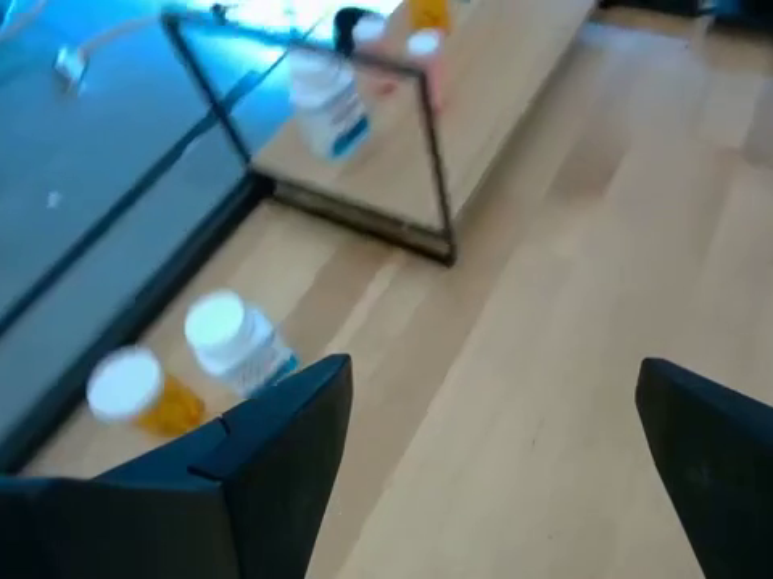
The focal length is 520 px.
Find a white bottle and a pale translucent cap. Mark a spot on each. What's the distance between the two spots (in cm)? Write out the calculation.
White bottle: pixel (245, 356), depth ≈ 33.4 cm
Pale translucent cap: pixel (128, 380), depth ≈ 32.5 cm
Gap in the image plane ≈ 7.3 cm
Depth gap = 33.4 - 32.5 = 0.9 cm
Distance = √(gap in the image plane² + depth gap²) = √(7.3² + 0.9²) = 7.4 cm
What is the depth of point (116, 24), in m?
2.269
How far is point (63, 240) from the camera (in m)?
1.625
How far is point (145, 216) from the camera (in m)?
1.635
